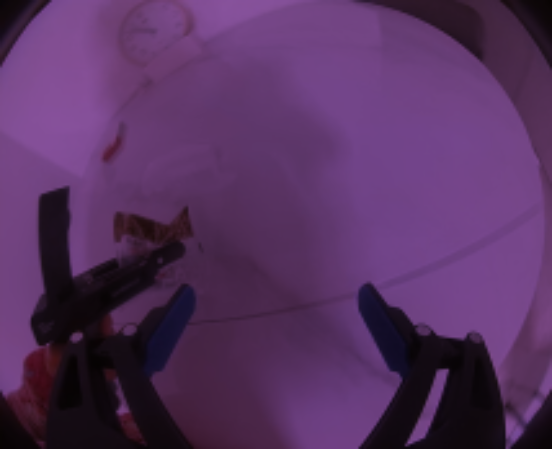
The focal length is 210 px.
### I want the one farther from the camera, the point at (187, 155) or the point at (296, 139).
the point at (187, 155)

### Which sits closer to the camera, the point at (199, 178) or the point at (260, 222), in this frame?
the point at (260, 222)

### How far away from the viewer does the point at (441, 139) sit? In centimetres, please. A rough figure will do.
around 17 cm

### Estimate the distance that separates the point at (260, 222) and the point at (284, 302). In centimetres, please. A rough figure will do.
around 9 cm

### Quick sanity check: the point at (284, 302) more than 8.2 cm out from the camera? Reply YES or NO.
YES

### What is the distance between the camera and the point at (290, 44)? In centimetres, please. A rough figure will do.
around 31 cm

